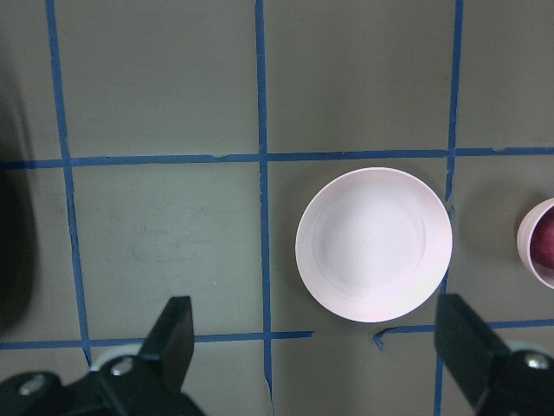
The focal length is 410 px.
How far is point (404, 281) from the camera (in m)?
0.530
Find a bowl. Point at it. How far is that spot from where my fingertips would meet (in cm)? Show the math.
Where the fingertips would meet: at (313, 304), depth ~ 15.9 cm
Bowl: at (374, 236), depth ~ 52.2 cm
Ahead = object depth - fingertip depth = 52.2 - 15.9 = 36.3 cm
Right of the fingertips ~ 10.5 cm
Down from the fingertips ~ 0.0 cm
Straight-line distance = sqrt(ahead**2 + right**2 + down**2) = sqrt(36.3**2 + 10.5**2 + 0.0**2) = 37.8 cm
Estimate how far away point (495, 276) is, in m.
0.548
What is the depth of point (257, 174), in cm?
50.5
